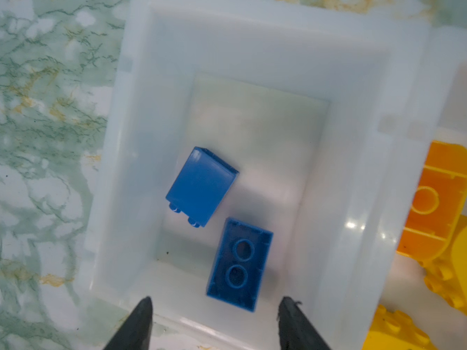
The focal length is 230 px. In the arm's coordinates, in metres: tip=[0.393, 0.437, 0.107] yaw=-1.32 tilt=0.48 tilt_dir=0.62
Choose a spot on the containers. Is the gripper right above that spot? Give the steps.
Containers: at (259, 28)
Spot straight below the gripper: (229, 255)
Offset right in the picture ≈ 0.018 m
Offset up in the picture ≈ 0.108 m
Picture right, in the arm's axes = (cos(yaw), sin(yaw)) = (cos(-1.32), sin(-1.32)) = (0.248, -0.969)
Picture up, in the arm's axes = (-sin(yaw), cos(yaw)) = (0.969, 0.248)
Move = offset right × picture right + offset up × picture up = 0.018 × (0.248, -0.969) + 0.108 × (0.969, 0.248) = (0.109, 0.009) m
Target = tip + move = (0.393, 0.437) + (0.109, 0.009) = (0.502, 0.446) m
Length of the move = √(0.109² + 0.009²) = 0.109 m
Lined up (within 0.02 m)? 0.109 ≥ 0.02, so no
